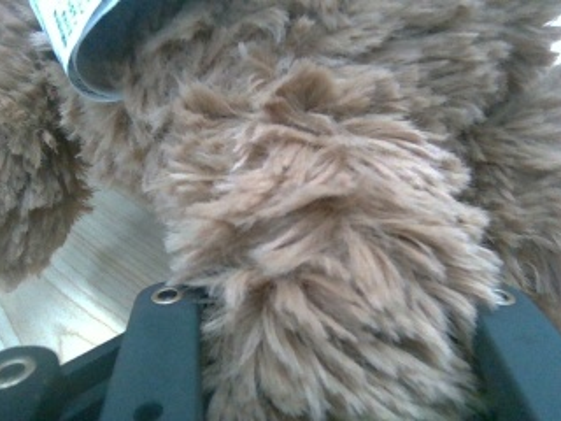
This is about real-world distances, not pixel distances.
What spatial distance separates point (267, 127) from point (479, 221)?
43 mm

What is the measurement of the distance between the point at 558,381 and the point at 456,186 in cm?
3.5

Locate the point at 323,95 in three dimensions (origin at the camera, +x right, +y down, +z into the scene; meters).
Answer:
(0.008, -0.021, 0.071)

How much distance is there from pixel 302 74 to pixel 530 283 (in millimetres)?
74

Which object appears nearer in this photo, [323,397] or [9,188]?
[323,397]

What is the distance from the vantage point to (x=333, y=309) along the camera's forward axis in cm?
6.4

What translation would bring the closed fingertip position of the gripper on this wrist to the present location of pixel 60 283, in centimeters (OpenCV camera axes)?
(-9.6, 2.3, 3.9)

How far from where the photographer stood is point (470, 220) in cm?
7.0

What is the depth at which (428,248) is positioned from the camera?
0.218 feet

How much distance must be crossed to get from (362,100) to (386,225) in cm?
2.4

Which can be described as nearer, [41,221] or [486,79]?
[486,79]

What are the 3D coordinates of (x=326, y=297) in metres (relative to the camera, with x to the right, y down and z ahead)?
(0.008, 0.015, 0.064)

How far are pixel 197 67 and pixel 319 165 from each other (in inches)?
1.31

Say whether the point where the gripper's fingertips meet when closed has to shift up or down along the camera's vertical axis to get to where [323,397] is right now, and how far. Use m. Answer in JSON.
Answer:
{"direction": "down", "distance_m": 0.023}

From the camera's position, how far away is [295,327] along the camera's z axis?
0.208ft

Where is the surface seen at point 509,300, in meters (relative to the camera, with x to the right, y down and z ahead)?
(0.042, 0.016, 0.069)

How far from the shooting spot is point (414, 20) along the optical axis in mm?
74

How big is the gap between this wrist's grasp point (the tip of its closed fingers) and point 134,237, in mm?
86

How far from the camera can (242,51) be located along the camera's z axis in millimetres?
74

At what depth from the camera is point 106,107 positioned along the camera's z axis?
9.1 cm

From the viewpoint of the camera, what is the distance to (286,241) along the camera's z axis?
0.067 m

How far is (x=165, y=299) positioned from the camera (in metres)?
0.074

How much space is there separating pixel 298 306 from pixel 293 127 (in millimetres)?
32

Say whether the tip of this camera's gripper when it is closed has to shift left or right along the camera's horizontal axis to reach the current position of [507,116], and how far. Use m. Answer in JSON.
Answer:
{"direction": "right", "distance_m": 0.046}
